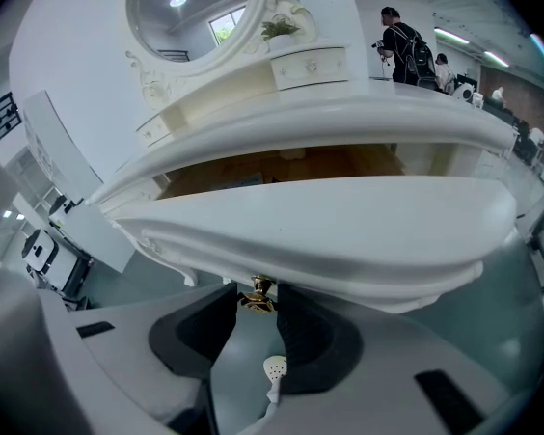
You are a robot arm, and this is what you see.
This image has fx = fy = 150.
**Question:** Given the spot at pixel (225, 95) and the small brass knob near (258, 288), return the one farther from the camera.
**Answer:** The spot at pixel (225, 95).

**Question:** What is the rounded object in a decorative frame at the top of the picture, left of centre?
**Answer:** A mirror

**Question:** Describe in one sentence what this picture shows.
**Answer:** A two-jawed gripper is at the gold knob of an open drawer in an ornate white dressing table, with people and equipment in the room behind.

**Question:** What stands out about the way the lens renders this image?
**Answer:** It is a wide-angle, fisheye-like view that bends straight lines and darkens the corners.

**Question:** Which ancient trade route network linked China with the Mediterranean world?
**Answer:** The Silk Road

